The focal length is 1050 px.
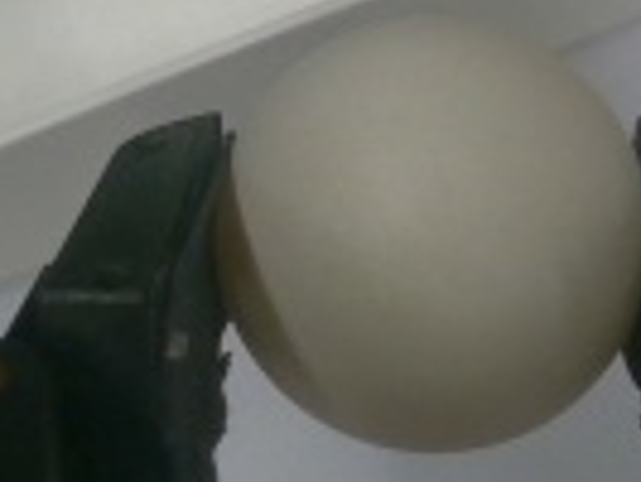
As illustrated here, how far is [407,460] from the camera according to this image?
10.68 inches

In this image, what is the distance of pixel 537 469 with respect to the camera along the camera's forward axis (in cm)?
27.4

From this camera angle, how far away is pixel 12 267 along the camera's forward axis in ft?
0.848

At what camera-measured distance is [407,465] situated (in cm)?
27.1

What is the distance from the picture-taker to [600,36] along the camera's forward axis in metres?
0.311

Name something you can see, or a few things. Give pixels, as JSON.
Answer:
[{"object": "cream ball", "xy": [436, 228]}]

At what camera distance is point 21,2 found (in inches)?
11.75

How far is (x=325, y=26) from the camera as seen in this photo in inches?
8.09
